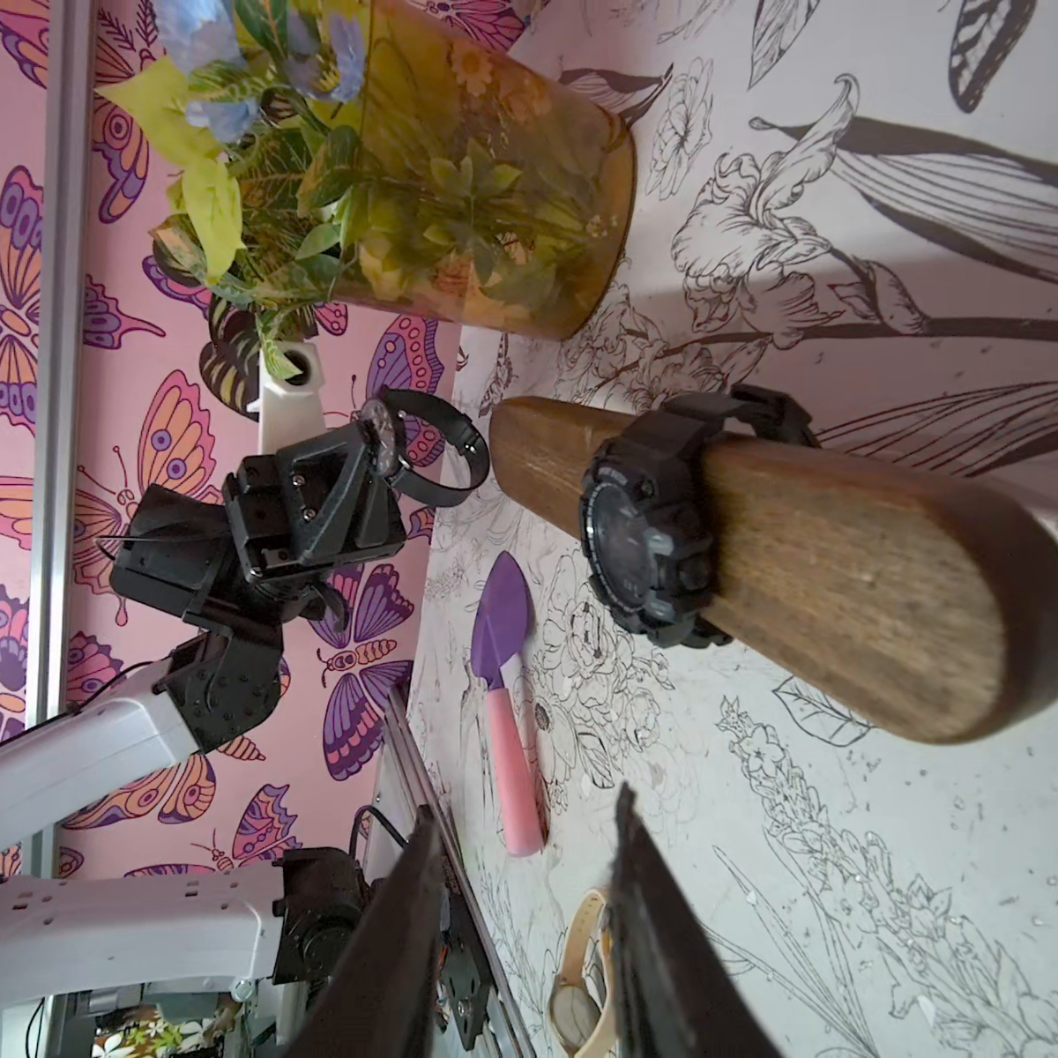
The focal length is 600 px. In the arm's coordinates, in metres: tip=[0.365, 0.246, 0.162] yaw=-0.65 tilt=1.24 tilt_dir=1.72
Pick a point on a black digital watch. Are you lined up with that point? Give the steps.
Black digital watch: at (647, 538)
Going straight down, the gripper lands at: (1048, 792)
Gap right in the picture: about -0.035 m
Gap up in the picture: about 0.061 m
Picture right, in the arm's axes = (cos(yaw), sin(yaw)) = (cos(-0.65), sin(-0.65)) = (0.796, -0.605)
Picture up, in the arm's axes = (-sin(yaw), cos(yaw)) = (0.605, 0.796)
Move = gap right * picture right + gap up * picture up = -0.035 * (0.796, -0.605) + 0.061 * (0.605, 0.796) = (0.009, 0.070) m
Target = tip + move = (0.365, 0.246) + (0.009, 0.070) = (0.374, 0.316) m
Length of the move = sqrt(0.009^2 + 0.070^2) = 0.071 m
Lined up (within 0.02 m)? 0.071 >= 0.02, so no
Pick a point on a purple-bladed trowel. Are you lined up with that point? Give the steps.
Purple-bladed trowel: at (506, 604)
Going straight down, the gripper lands at: (1048, 792)
Gap right in the picture: about -0.326 m
Gap up in the picture: about 0.081 m
Picture right, in the arm's axes = (cos(yaw), sin(yaw)) = (cos(-0.65), sin(-0.65)) = (0.796, -0.605)
Picture up, in the arm's axes = (-sin(yaw), cos(yaw)) = (0.605, 0.796)
Move = gap right * picture right + gap up * picture up = -0.326 * (0.796, -0.605) + 0.081 * (0.605, 0.796) = (-0.210, 0.262) m
Target = tip + move = (0.365, 0.246) + (-0.210, 0.262) = (0.155, 0.508) m
Length of the move = sqrt((-0.210)^2 + 0.262^2) = 0.336 m
Lined up (within 0.02 m)? 0.336 >= 0.02, so no
